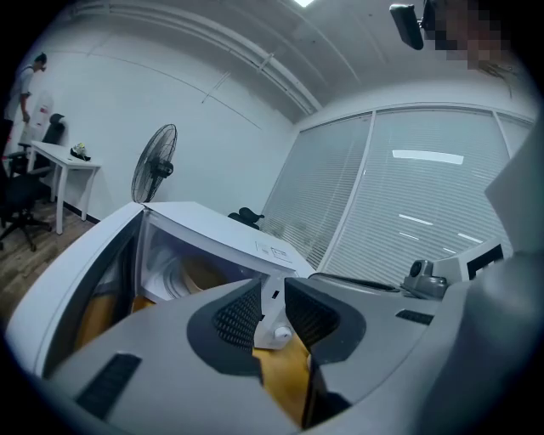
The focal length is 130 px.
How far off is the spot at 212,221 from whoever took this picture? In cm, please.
32.7 cm.
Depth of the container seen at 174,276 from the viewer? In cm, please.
30.1 cm.
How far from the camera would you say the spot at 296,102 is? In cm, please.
148.3 cm.
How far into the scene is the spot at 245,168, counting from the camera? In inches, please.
63.4 in.
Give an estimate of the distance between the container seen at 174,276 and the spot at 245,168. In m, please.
1.541 m.
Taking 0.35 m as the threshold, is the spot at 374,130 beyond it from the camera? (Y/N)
Y.
